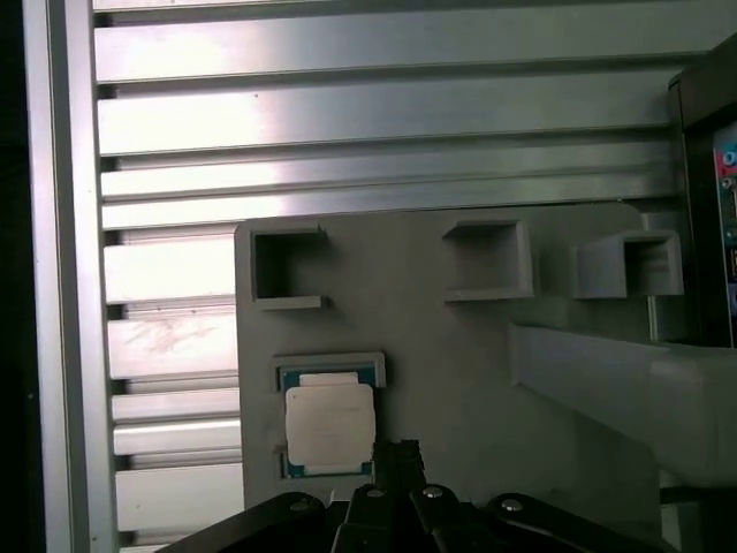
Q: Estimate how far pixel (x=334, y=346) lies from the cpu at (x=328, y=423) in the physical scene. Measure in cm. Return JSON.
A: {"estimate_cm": 3.9}
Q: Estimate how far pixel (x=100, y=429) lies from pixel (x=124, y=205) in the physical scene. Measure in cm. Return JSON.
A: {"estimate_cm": 12.0}
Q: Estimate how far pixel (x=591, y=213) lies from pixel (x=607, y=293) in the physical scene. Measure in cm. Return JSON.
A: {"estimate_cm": 5.3}
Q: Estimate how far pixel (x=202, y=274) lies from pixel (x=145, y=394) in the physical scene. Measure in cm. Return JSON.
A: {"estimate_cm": 7.1}
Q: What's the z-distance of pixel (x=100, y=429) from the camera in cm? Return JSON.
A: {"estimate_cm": 24.1}
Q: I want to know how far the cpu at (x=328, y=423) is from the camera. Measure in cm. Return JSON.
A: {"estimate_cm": 22.1}
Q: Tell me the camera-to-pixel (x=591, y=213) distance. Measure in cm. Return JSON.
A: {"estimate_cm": 24.5}
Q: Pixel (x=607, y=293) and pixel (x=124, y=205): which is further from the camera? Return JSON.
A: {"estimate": "pixel (x=124, y=205)"}
